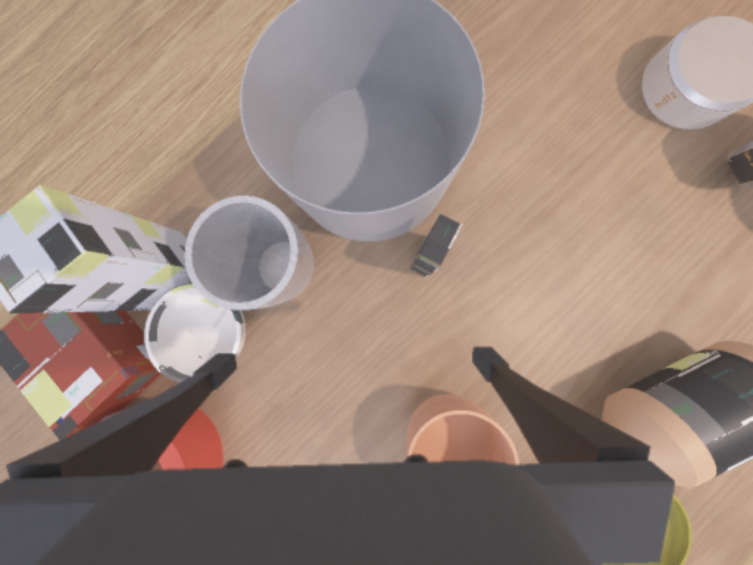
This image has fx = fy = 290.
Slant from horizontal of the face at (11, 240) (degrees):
0
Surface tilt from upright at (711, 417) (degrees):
62
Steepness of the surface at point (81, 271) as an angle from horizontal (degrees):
90
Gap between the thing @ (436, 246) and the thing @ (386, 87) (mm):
12
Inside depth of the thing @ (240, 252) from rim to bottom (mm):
81
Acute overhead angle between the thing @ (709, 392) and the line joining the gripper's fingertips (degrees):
26
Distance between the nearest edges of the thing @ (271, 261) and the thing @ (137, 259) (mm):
33
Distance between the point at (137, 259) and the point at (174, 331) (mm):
95
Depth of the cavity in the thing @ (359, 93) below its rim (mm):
92
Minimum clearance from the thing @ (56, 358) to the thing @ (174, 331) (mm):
12
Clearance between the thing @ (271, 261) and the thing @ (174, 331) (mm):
12
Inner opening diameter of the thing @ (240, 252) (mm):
69
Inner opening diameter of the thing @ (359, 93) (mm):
160
